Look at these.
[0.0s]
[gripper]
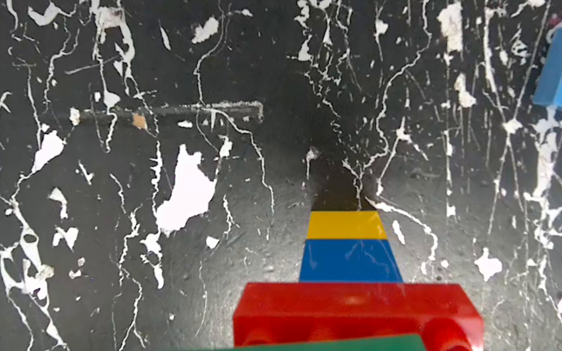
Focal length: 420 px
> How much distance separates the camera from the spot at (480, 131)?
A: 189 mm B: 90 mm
A
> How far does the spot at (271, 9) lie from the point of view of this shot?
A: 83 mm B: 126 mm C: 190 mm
C
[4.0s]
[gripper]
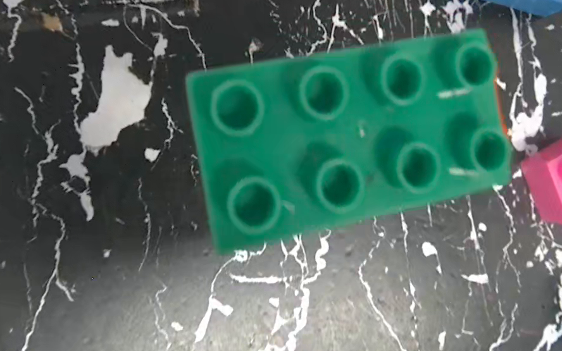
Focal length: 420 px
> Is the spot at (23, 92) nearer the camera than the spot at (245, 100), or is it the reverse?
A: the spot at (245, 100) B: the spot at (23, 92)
A
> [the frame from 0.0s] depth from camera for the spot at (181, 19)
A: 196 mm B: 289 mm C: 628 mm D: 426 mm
A
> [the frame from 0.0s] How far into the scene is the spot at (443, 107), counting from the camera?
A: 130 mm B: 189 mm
B
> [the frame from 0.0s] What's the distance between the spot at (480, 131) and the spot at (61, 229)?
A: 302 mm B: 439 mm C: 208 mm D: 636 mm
C
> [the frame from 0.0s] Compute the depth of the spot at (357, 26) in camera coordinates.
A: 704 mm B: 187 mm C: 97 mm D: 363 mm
B
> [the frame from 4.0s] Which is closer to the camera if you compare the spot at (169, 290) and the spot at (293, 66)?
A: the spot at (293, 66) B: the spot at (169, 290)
A
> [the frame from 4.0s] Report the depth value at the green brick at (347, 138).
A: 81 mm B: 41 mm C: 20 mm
A
